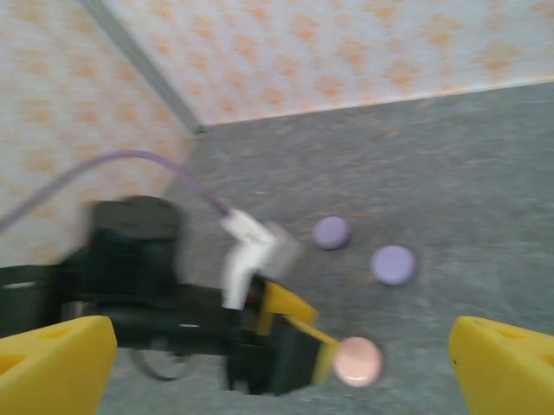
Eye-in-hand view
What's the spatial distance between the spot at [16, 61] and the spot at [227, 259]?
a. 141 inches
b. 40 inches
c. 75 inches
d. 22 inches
d.
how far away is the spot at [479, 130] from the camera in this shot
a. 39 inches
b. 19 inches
b.
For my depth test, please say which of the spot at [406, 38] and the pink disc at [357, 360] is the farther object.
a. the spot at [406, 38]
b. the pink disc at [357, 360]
a.
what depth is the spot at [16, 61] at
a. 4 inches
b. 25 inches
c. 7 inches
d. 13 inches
b.
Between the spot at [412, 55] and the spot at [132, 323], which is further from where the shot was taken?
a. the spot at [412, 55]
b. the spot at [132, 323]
a.
